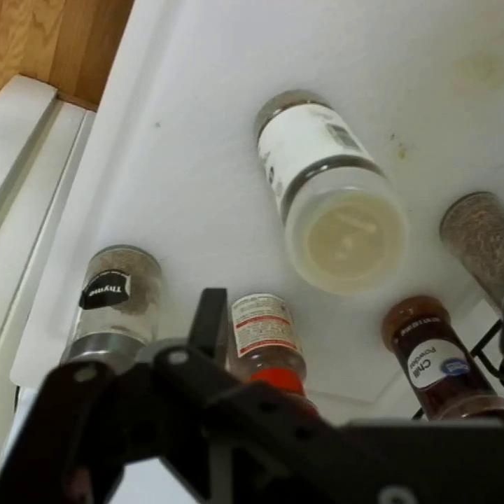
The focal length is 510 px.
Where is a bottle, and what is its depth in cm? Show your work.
Pixel: (341, 212)
Edges: (276, 205), (384, 174)
Apparent size = √((384 − 276)² + (205 − 174)²) = 112 px
Real size ≈ 4.2 cm
Depth = focal length × real size ÷ apparent size = 510 × 4.2 ÷ 112 = 19.1 cm
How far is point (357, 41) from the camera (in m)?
0.253
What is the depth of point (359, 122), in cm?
27.6
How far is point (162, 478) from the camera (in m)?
0.381
